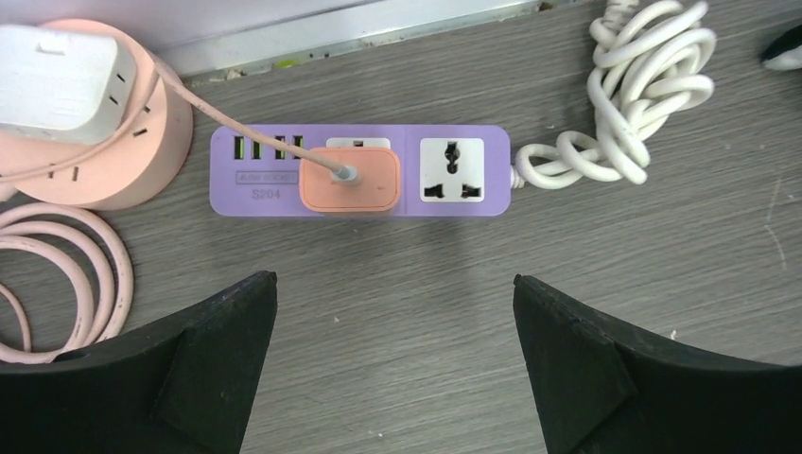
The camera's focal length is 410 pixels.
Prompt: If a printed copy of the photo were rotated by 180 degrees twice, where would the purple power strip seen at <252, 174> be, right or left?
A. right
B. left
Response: B

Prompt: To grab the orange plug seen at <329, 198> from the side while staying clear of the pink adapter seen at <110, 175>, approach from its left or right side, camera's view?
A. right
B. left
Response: A

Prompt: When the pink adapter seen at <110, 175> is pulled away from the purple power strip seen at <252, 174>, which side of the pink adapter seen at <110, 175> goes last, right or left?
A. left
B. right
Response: B

